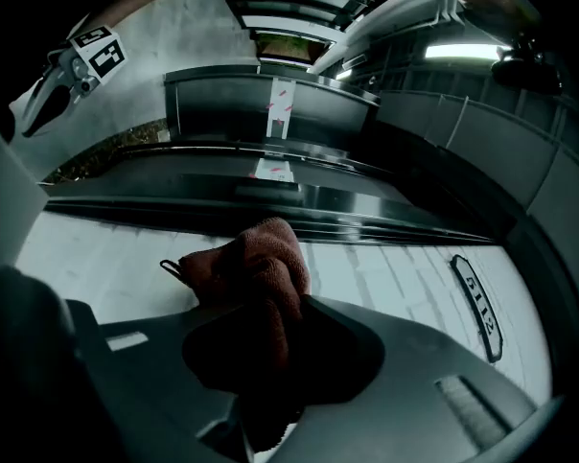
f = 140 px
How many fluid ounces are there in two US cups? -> 16 fluid ounces
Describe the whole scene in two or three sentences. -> A gripper with dark pads holds a crumpled reddish-brown cloth with a small loop in front of a pale, streaked surface. A dark plaque with light digits is on the right, and dark, glossy horizontal panels stretch across the middle. Behind them are a pale floor, grey walls and a bright strip light, all bent by a wide-angle lens.
Camera-to-spot at (210,243) range? -> about 17.5 centimetres
Check whether the cloth @ (259,267) lies at a greater depth than the spot at (176,193). Yes or no? -> no
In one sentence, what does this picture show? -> It shows a wide-angle view of a gripper holding a bunched-up reddish-brown cloth, with a dark numbered plaque off to the right.
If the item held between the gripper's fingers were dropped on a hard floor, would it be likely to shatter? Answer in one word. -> No
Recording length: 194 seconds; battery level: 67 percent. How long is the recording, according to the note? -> 194 seconds
What depth would a depth sensor at the camera report for the spot at (409,275)? -> about 19.3 centimetres
